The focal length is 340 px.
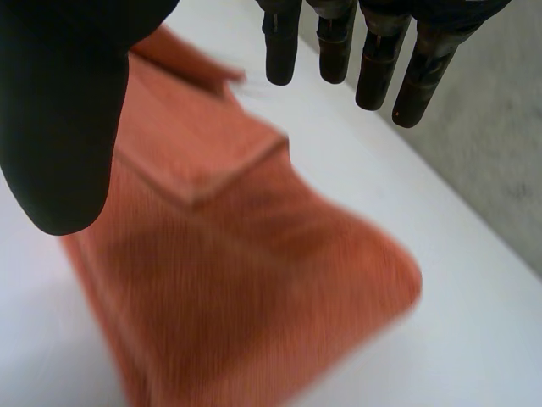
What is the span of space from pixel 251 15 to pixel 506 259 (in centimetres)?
66.5

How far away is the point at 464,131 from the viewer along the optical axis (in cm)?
57.4

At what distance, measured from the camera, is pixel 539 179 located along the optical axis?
509mm

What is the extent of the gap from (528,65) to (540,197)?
0.202 metres

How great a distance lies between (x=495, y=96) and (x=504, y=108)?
0.024 m

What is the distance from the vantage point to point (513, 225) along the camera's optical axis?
53.8 centimetres

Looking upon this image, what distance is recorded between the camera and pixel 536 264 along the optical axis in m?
0.523

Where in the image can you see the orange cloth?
(246,280)

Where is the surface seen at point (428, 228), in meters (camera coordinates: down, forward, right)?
(0.037, 0.445, 0.214)

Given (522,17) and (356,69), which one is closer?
(522,17)

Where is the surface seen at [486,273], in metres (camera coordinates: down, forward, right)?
(0.098, 0.445, 0.294)

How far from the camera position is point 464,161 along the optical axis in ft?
1.900

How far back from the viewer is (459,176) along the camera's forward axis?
587 mm

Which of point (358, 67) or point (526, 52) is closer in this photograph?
point (526, 52)

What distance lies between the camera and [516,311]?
416 mm

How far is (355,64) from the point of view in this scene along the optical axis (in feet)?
2.298

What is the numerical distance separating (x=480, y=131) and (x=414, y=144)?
0.364ft
